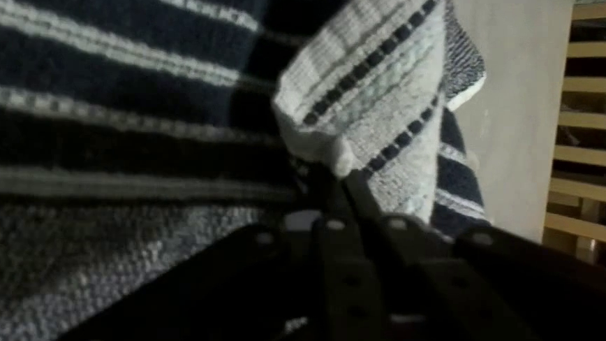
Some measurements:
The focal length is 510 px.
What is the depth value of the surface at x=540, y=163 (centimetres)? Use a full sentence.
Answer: In camera coordinates, the surface at x=540, y=163 has a depth of 57.0 cm.
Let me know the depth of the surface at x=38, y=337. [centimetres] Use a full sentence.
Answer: The surface at x=38, y=337 lies at roughly 12.1 cm from the camera.
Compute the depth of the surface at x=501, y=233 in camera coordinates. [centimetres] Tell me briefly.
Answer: The surface at x=501, y=233 is at a depth of 12.9 cm.
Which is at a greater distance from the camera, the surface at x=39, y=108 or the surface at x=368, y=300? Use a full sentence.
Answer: Of the pair the surface at x=39, y=108 and the surface at x=368, y=300, the one farther out is the surface at x=39, y=108.
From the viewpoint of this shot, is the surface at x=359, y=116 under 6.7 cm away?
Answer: Nope.
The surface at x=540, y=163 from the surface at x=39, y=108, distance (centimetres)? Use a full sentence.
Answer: A string stretched from the surface at x=540, y=163 to the surface at x=39, y=108 would measure 55.0 cm.
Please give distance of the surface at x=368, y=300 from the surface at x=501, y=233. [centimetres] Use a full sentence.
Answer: A straight line from the surface at x=368, y=300 to the surface at x=501, y=233 would be 5.0 cm long.
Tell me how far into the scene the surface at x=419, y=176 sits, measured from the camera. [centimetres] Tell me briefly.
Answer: The camera depth at the surface at x=419, y=176 is 17.7 cm.
